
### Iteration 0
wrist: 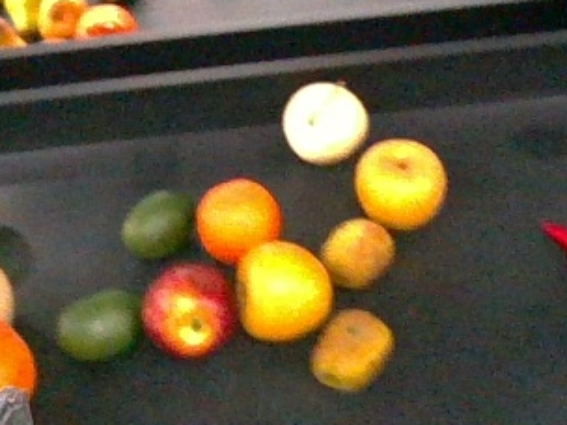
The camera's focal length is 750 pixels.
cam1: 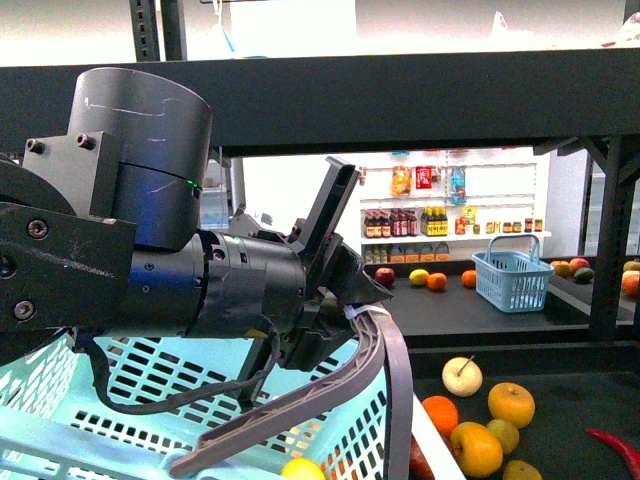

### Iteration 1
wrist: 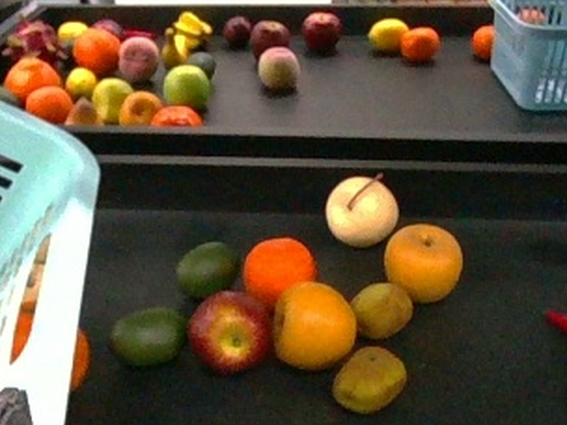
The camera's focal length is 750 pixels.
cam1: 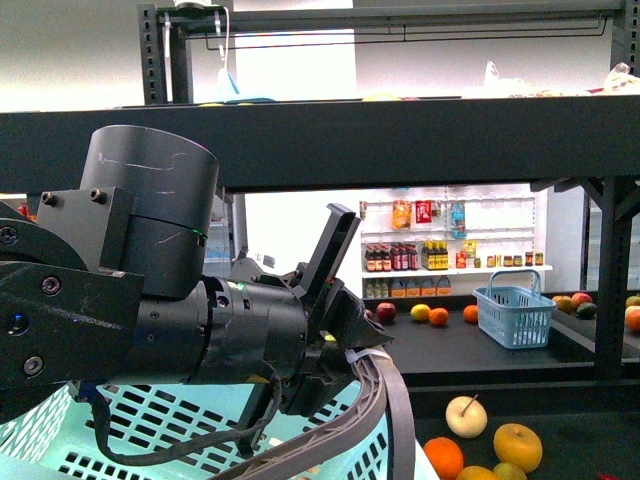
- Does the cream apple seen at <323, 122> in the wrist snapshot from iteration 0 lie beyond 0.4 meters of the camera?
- yes
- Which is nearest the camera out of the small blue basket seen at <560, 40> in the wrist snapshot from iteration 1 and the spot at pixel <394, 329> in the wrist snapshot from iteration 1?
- the spot at pixel <394, 329> in the wrist snapshot from iteration 1
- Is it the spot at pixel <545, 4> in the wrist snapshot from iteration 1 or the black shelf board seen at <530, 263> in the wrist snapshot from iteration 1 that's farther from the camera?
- the spot at pixel <545, 4> in the wrist snapshot from iteration 1
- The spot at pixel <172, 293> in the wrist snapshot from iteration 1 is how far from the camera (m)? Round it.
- roughly 0.83 meters
